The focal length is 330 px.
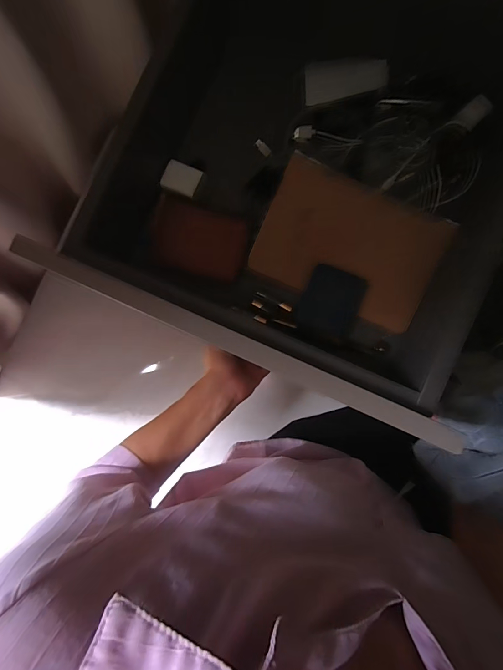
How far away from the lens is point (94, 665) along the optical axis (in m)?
0.123

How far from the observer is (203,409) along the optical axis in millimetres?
395

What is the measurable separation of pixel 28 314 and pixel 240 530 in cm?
60.9

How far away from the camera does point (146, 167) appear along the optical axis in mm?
374

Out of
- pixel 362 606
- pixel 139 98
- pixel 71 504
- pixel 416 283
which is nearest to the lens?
pixel 362 606

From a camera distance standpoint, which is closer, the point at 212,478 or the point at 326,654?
the point at 326,654

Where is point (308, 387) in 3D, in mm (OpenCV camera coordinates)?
(97, 90, 574)

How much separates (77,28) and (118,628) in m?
0.642

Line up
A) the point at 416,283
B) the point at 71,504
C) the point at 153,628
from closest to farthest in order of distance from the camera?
1. the point at 153,628
2. the point at 71,504
3. the point at 416,283

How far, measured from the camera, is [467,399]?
0.386 metres

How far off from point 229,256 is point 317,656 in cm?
36.0

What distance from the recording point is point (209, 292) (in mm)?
404

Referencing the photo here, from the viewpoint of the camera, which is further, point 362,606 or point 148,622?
point 362,606

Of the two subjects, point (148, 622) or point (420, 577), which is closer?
point (148, 622)

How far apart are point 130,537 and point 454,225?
430 mm

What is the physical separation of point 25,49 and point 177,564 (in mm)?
597

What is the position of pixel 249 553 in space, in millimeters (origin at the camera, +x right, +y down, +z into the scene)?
(-1, 127, 194)

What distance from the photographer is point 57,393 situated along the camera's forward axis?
2.070ft

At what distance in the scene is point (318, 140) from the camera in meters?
0.412

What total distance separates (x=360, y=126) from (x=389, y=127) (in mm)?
33

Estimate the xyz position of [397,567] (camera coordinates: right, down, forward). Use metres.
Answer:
(0.096, 0.154, 0.221)

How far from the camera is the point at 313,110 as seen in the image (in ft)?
1.318

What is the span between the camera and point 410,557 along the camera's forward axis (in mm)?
234
